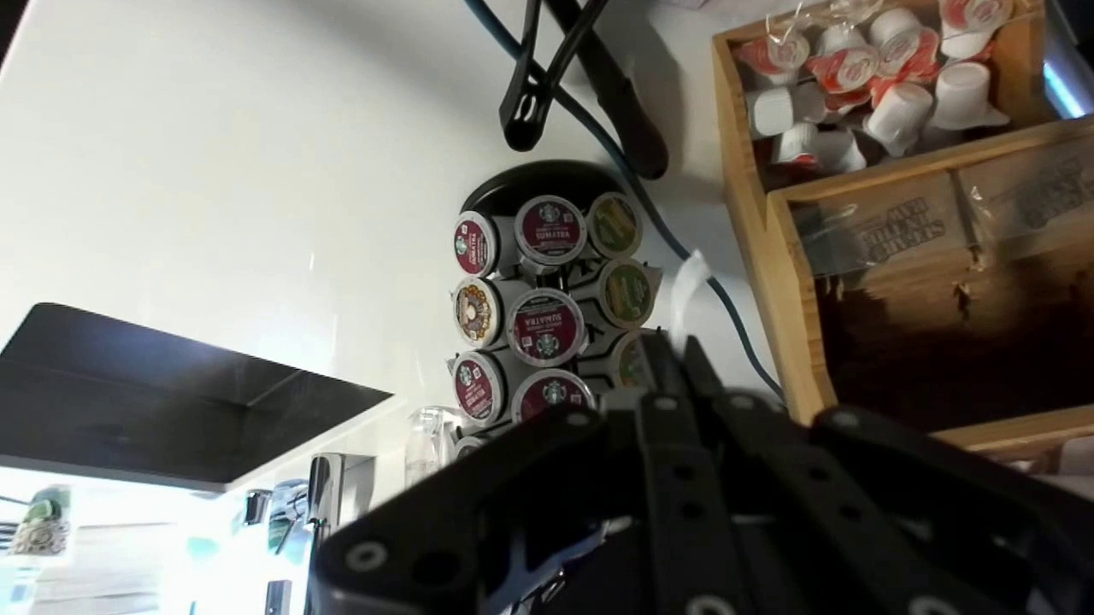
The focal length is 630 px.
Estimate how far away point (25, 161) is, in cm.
42.3
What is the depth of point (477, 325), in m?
0.434
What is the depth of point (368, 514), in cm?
9.4
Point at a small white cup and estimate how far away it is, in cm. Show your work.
Pixel: (967, 112)
Edges: (963, 63), (970, 127)
Span in pixels = √((970 - 963)² + (127 - 63)²) = 64 px
True span ≈ 3.7 cm
Depth = focal length · true span / span in pixels = 630 · 3.7 / 64 = 36.4 cm
